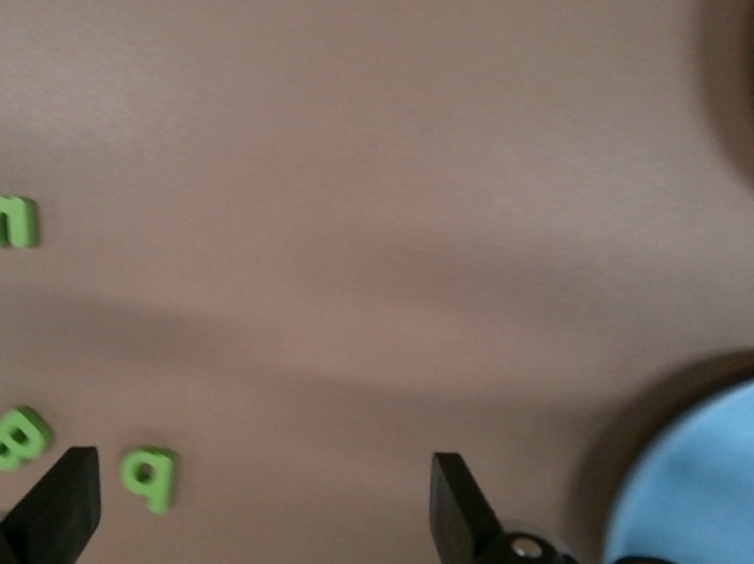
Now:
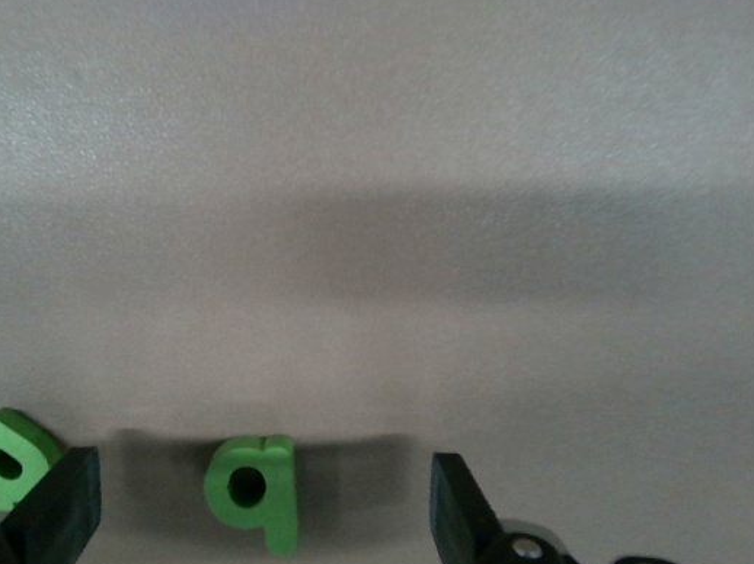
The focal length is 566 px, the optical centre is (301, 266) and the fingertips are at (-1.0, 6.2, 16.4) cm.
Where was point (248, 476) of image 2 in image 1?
[146, 468]
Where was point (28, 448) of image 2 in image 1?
[33, 430]
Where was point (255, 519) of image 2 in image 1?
[145, 490]
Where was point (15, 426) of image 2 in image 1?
[27, 416]
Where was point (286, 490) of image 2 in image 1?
[164, 479]
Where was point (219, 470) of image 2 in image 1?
[131, 462]
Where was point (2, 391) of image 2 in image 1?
[24, 395]
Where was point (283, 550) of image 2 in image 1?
[157, 509]
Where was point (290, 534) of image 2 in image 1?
[163, 501]
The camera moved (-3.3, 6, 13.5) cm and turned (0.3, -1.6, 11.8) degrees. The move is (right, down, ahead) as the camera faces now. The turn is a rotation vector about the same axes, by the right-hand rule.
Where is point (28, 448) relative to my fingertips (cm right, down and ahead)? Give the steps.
Match in image 1: (33, 430)
Lens distortion: small
With the camera's turn undone = (33, 430) rotated by (-0.3, 1.6, -11.8) degrees = (90, 480)
Shift in x = 90 - 28 = 62 px
Pixels from centre = 90 - 301 = -211 px
Depth = (focal length × move right - pixels from centre × move ahead) / shift = (566 × (-3.3) - (-211) × 13.5) / 62 = (-1867.8 - (-2848.5)) / 62 = 980.7 / 62 = 15.8 cm
Right of the camera = (x - centre x) × depth / focal length = (28 - 301) × 15.8 / 566 = -7.6 cm
Down from the camera = (y - centre y) × depth / focal length = (448 - 266) × 15.8 / 566 = 5.1 cm
From the fingertips = (right, down, depth) - fingertips = (-7.6, 5.1, 15.8) - (-1.0, 6.2, 16.4) = (-6.6, -1.1, -0.6) cm
Would closing now pinch that exact spot? no
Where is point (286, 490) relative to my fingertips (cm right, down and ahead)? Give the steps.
Match in image 1: (164, 479)
Lens distortion: small
With the camera's turn undone = (164, 479) rotated by (-0.3, 1.6, -11.8) degrees = (227, 503)
Shift in x = 227 - 286 = -59 px
Pixels from centre = 227 - 301 = -74 px
Depth = (focal length × move right - pixels from centre × move ahead) / shift = (566 × (-3.3) - (-74) × 13.5) / (-59) = (-1867.8 - (-999)) / (-59) = -868.8 / (-59) = 14.7 cm
Right of the camera = (x - centre x) × depth / focal length = (286 - 301) × 14.7 / 566 = -0.4 cm
Down from the camera = (y - centre y) × depth / focal length = (490 - 266) × 14.7 / 566 = 5.8 cm
From the fingertips = (right, down, depth) - fingertips = (-0.4, 5.8, 14.7) - (-1.0, 6.2, 16.4) = (0.6, -0.4, -1.7) cm
Would closing now pinch that exact spot? yes
